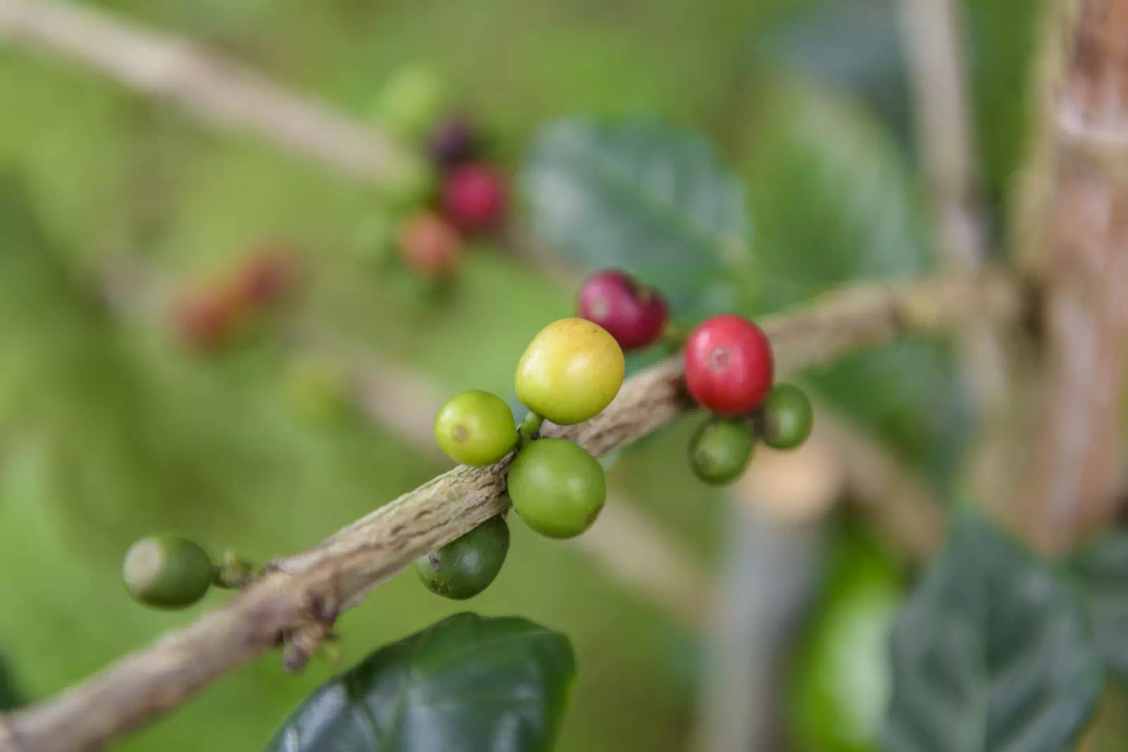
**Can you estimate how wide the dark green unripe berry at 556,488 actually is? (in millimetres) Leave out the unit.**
12

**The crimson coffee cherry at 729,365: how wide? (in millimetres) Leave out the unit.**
12

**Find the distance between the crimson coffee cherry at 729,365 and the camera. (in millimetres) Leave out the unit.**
167

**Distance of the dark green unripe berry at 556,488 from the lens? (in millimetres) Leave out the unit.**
145

